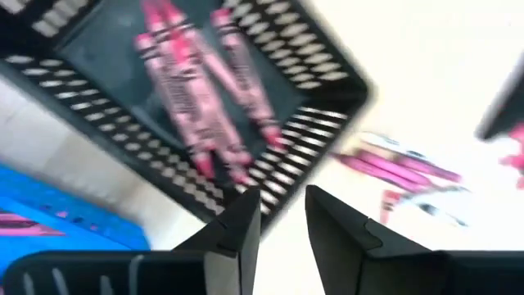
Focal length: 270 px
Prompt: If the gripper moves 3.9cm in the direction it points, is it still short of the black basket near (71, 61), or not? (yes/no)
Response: yes

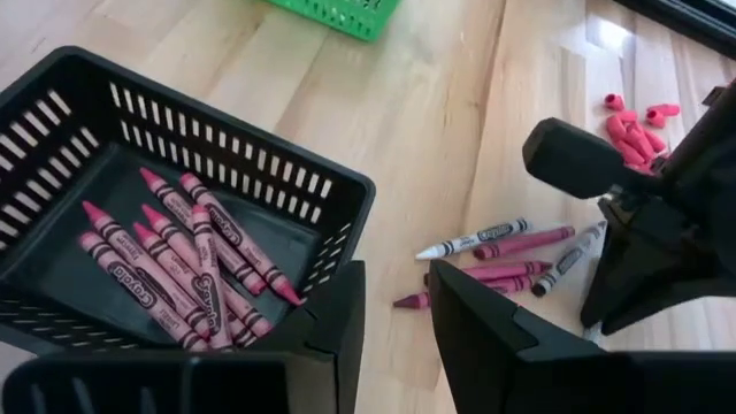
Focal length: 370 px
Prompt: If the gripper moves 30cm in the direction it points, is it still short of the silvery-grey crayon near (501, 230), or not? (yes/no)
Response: no

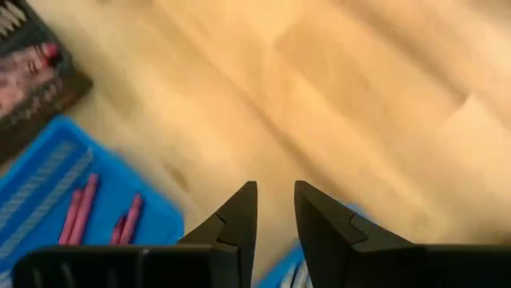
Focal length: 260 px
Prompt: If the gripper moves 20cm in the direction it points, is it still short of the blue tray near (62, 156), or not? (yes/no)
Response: no

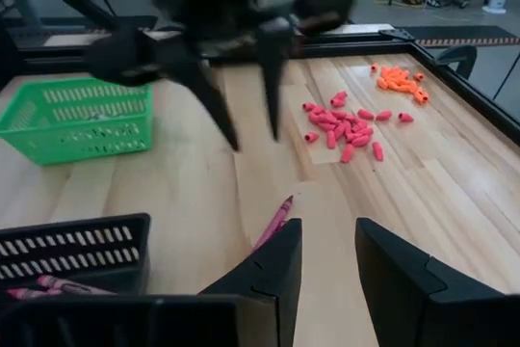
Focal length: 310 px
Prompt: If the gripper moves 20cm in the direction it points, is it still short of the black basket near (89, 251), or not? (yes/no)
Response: no

